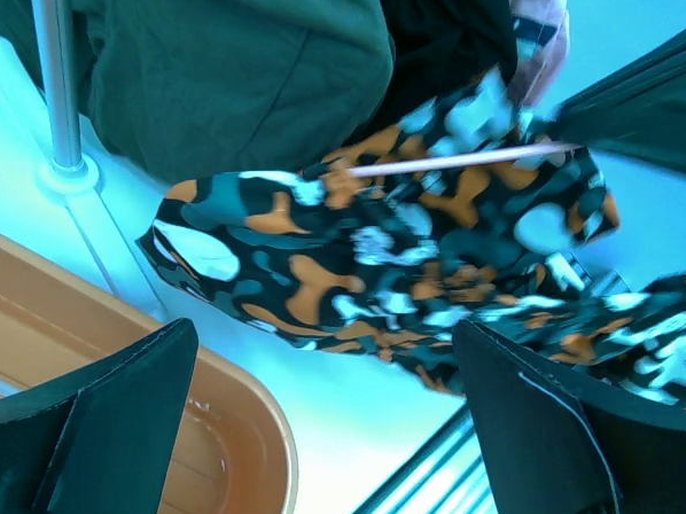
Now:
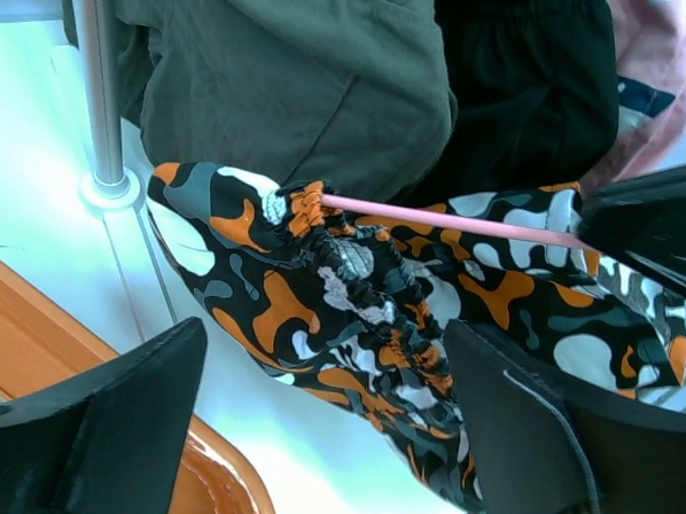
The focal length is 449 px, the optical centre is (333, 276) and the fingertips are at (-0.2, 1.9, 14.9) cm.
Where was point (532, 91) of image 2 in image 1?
[448, 34]
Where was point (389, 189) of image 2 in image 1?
[346, 129]
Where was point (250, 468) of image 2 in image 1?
[266, 392]
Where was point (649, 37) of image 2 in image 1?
out of view
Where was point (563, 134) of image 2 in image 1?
[477, 67]
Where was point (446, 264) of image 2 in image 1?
[407, 188]
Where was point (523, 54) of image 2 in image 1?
[438, 4]
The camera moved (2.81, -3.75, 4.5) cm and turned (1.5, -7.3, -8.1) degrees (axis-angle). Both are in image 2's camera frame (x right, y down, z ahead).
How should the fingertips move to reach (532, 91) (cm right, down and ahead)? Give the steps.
Match in image 1: (448, 34)
Lens distortion: small
Corrected for the turn = (448, 34) rotated by (-1.5, 7.3, 8.1) degrees = (543, 61)
Disparity in y = 61 - 91 = -30 px
Pixels from centre = 61 - 276 = -215 px
Depth = (focal length * move down - pixels from centre * move ahead) / disparity = (449 * (-3.75) - (-215) * 4.5) / (-30) = (-1683.75 - (-967.5)) / (-30) = -716.25 / (-30) = 23.9 cm
Right of the camera ~ 10.8 cm
Down from the camera ~ -10.0 cm
Offset = (right, down, depth) - fingertips = (10.8, -10.0, 23.9) - (-0.2, 1.9, 14.9) = (11.0, -11.9, 9.0) cm
Between the fingers? no
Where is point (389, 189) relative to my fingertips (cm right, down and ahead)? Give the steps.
Match in image 1: (346, 129)
Lens distortion: small
Corrected for the turn = (346, 129) rotated by (-1.5, 7.3, 8.1) degrees = (423, 147)
Disparity in y = 147 - 189 = -42 px
Pixels from centre = 147 - 276 = -129 px
Depth = (focal length * move down - pixels from centre * move ahead) / disparity = (449 * (-3.75) - (-129) * 4.5) / (-42) = (-1683.75 - (-580.5)) / (-42) = -1103.25 / (-42) = 26.3 cm
Right of the camera = (x - centre x) * depth / focal length = (389 - 333) * 26.3 / 449 = 3.3 cm
Down from the camera = (y - centre y) * depth / focal length = (189 - 276) * 26.3 / 449 = -5.1 cm
Offset = (right, down, depth) - fingertips = (3.3, -5.1, 26.3) - (-0.2, 1.9, 14.9) = (3.5, -7.0, 11.4) cm
Between the fingers? no
